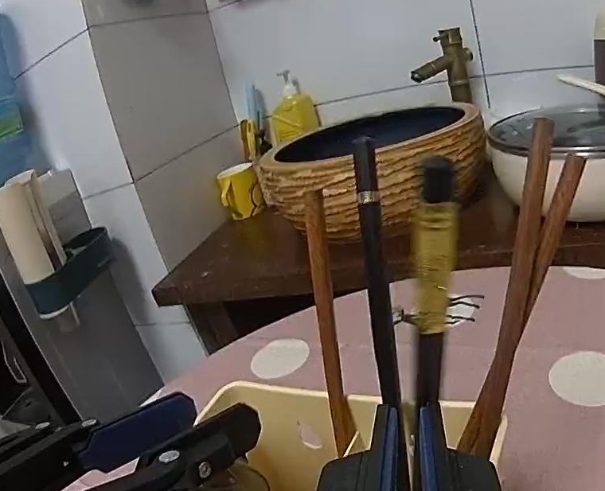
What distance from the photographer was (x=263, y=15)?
1047 mm

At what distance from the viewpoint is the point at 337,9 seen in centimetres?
98.6

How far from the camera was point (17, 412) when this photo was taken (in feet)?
3.000

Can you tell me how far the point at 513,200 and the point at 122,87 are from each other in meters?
0.724

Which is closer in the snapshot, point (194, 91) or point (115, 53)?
point (115, 53)

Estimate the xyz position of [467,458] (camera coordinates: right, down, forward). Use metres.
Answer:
(0.033, 0.045, 0.091)

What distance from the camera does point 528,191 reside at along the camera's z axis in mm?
146

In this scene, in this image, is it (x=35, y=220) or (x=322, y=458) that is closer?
(x=322, y=458)

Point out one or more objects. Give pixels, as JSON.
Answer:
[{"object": "basket", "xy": [268, 416]}, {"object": "gold band", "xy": [434, 250]}]

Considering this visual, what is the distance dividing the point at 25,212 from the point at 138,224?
9.45 inches

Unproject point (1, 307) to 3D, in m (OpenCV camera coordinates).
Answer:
(-0.531, 0.089, 0.729)

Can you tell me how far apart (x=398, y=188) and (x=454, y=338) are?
0.270 meters

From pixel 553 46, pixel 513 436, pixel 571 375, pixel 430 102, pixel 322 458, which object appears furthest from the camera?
pixel 430 102

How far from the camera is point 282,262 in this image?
0.784 metres

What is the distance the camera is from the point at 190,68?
3.359 ft

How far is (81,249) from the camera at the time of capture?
2.669 feet

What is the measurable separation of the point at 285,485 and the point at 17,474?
15.9 centimetres

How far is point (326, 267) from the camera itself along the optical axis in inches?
7.52
